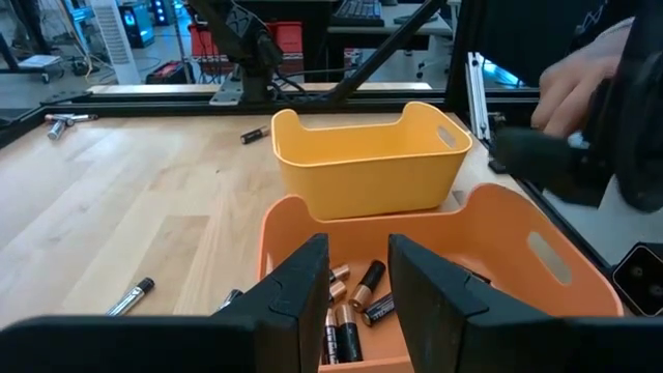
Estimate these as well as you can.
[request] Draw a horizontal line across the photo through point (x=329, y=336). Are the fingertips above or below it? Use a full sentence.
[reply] In the photo, the fingertips are above point (x=329, y=336).
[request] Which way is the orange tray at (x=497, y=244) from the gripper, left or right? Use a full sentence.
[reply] To reach the orange tray at (x=497, y=244), the hand has to go right.
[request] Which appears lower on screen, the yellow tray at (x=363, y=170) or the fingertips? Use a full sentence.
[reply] The fingertips are lower in the shot.
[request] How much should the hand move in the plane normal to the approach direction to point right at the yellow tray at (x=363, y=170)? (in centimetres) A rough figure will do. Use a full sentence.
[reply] The in-plane displacement from the gripper axis to the yellow tray at (x=363, y=170) amounts to 2 cm to the right and 4 cm down.
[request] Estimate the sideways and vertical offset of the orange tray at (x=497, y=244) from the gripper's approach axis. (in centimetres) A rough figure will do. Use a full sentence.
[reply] The sideways and vertical offset from the gripper's axis to the orange tray at (x=497, y=244) is 13 cm to the right and 8 cm down.
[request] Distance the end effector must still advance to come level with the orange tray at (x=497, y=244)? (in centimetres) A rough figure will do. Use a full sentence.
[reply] The forward offset of the orange tray at (x=497, y=244) from the gripper's fingertips along the gripper's pointing direction is 15 cm.
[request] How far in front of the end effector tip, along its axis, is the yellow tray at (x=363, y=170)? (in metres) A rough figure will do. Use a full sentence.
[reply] The axial distance from the jaws to the yellow tray at (x=363, y=170) is 0.21 m.
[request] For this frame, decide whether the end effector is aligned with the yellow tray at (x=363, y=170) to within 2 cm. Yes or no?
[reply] no
